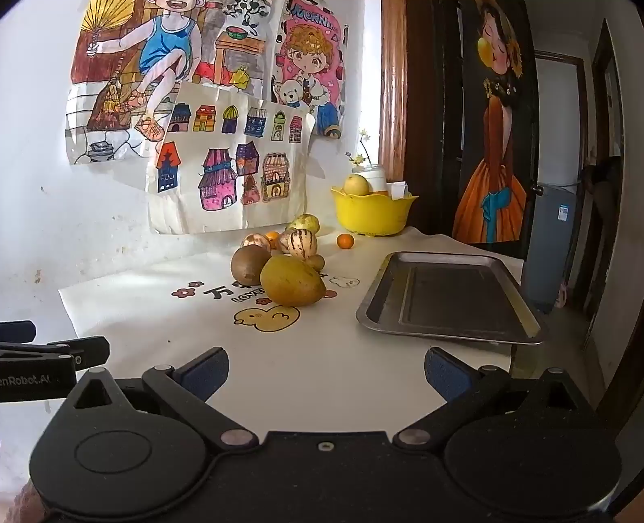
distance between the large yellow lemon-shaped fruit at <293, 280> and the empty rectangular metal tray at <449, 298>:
20.3 centimetres
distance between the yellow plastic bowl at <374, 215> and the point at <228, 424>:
62.5 centimetres
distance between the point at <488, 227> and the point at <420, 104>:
62.9 centimetres
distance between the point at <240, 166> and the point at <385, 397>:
47.6 centimetres
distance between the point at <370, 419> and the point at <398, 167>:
71.2 centimetres
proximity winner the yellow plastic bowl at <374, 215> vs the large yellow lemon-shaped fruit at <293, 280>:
the large yellow lemon-shaped fruit
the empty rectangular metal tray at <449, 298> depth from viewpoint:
36.7 centimetres
